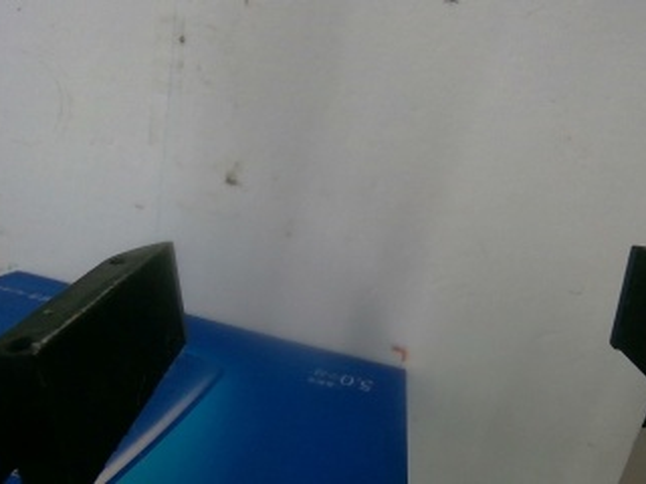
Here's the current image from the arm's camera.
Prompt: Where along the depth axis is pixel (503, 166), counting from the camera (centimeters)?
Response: about 22 cm

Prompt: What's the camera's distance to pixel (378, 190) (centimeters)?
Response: about 23 cm

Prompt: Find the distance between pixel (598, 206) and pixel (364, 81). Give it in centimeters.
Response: about 14 cm

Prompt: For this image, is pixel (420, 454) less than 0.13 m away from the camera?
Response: nope

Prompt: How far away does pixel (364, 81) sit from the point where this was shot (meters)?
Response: about 0.22 m

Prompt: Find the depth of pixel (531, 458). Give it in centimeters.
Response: about 25 cm

